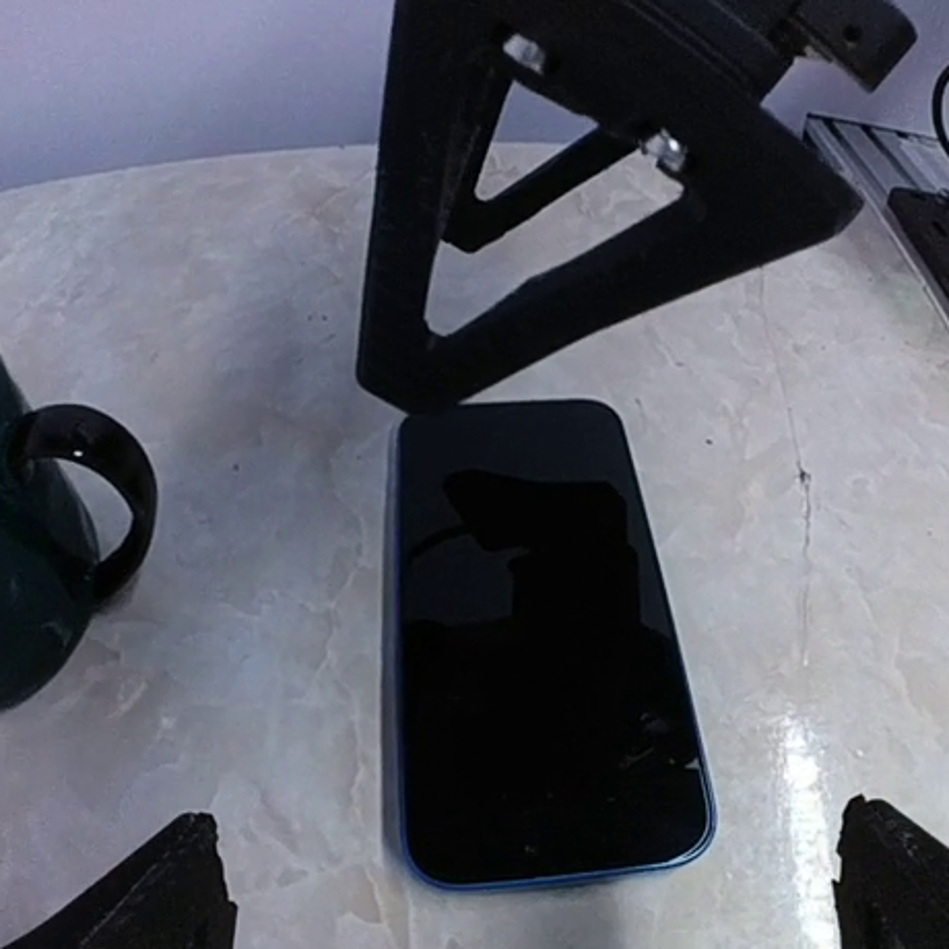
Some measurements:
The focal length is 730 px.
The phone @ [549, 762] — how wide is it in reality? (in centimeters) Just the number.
7.1
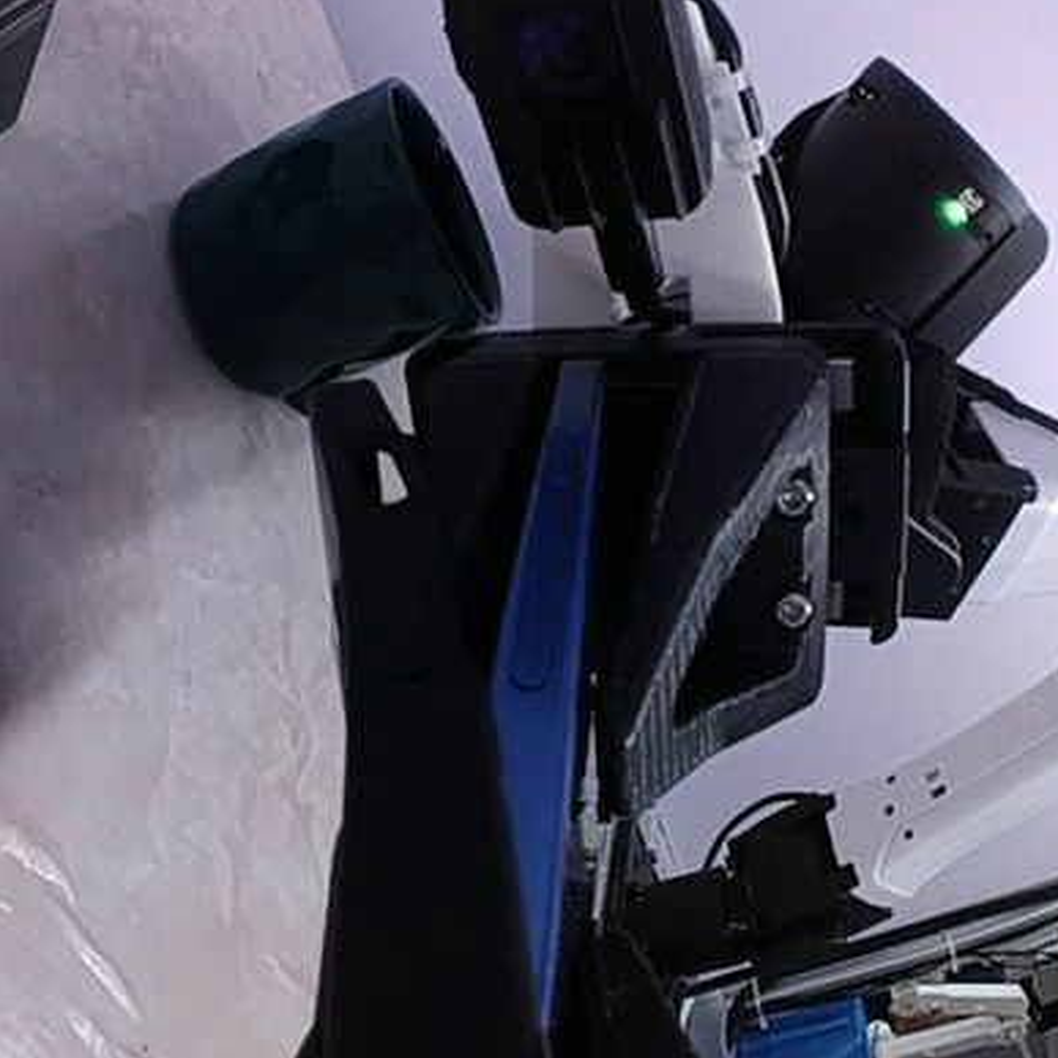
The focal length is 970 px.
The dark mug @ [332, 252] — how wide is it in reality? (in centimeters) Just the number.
7.8
